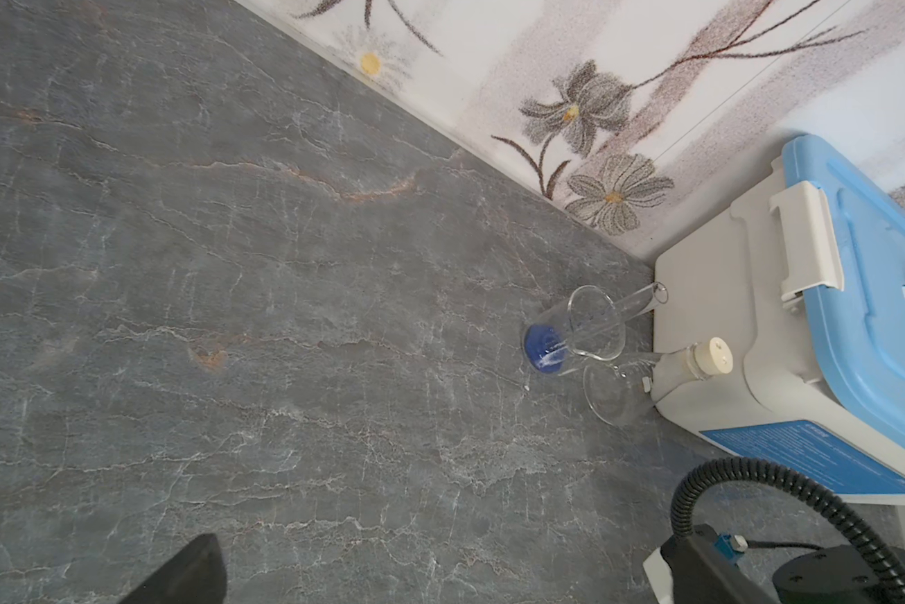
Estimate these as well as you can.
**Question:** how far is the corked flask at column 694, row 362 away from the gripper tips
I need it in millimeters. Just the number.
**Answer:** 318

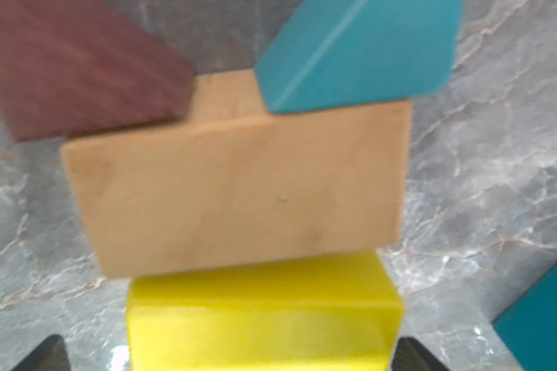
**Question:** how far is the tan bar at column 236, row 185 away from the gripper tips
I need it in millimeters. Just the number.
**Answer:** 55

